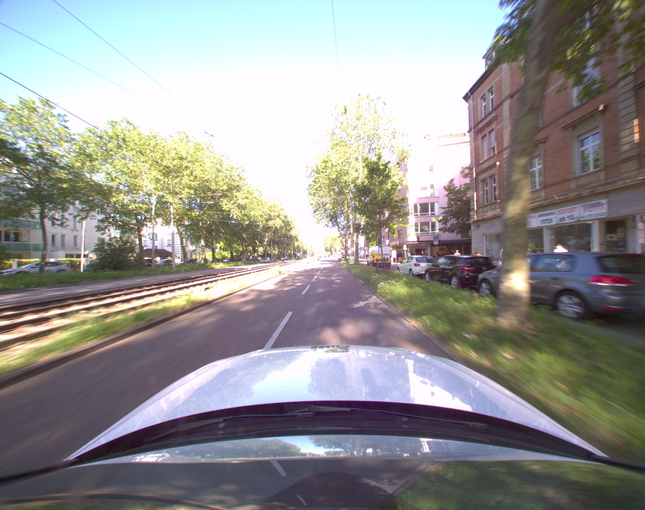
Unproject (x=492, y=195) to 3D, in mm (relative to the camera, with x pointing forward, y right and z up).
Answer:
(19226, 13214, 4553)

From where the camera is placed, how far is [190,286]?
1301 cm

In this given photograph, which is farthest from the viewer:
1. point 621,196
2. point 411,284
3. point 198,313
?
point 621,196

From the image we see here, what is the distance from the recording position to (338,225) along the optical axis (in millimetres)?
43890

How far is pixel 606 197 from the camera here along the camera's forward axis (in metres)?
11.3

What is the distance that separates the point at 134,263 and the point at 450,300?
31.0 meters

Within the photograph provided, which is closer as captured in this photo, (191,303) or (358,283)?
(191,303)

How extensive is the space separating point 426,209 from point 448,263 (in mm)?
33510

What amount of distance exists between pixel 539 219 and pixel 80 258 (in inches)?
2194

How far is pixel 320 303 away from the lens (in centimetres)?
750

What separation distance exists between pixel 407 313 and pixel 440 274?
860 cm

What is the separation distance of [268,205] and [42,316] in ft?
183

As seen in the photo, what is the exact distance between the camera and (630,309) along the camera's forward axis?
4.39 m

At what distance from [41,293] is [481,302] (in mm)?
19063

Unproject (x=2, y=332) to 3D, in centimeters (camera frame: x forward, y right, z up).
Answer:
(544, -731, -176)

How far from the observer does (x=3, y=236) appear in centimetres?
3403

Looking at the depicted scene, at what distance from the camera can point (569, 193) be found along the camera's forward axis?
1309 cm

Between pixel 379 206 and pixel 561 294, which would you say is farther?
pixel 379 206

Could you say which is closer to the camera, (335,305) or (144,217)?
(335,305)

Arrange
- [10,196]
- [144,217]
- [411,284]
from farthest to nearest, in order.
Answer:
[144,217] → [10,196] → [411,284]

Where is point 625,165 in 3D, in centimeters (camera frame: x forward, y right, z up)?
(1055, 1303, 377)

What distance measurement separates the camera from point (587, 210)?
12.1 meters

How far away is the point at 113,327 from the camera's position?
4.70m
